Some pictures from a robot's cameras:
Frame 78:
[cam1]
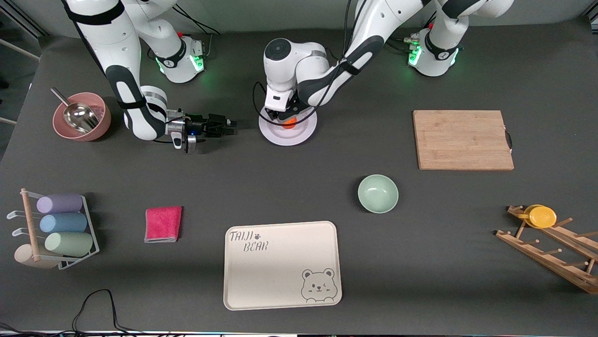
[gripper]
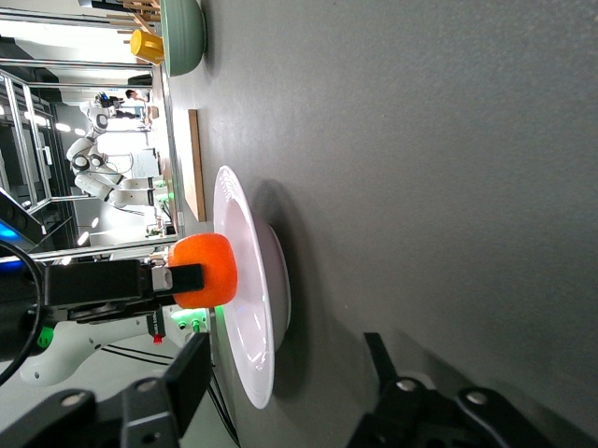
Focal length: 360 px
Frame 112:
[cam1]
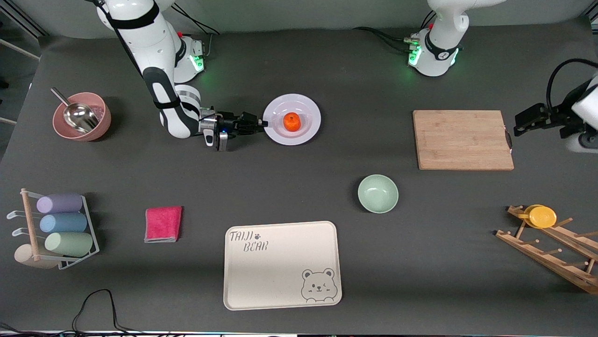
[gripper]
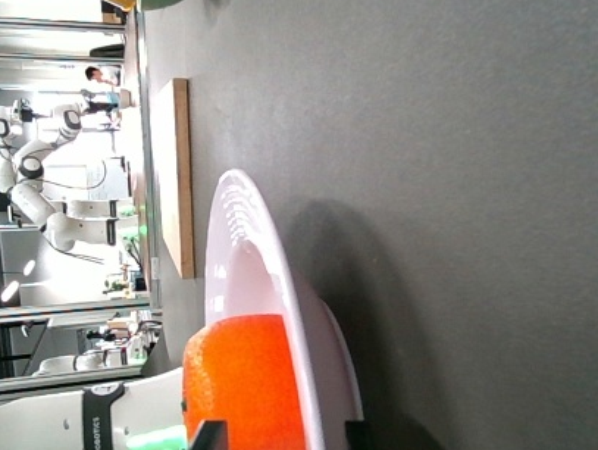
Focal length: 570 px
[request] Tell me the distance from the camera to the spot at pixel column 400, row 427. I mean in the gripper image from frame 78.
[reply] That's 8.6cm.
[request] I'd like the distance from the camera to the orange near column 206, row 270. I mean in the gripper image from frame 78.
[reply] 32.9cm or so.
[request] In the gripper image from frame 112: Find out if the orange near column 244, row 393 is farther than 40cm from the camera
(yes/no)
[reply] no
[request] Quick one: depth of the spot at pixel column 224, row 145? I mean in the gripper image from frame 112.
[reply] Depth: 45.1cm.
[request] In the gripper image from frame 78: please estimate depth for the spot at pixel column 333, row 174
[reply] Approximately 20.9cm.
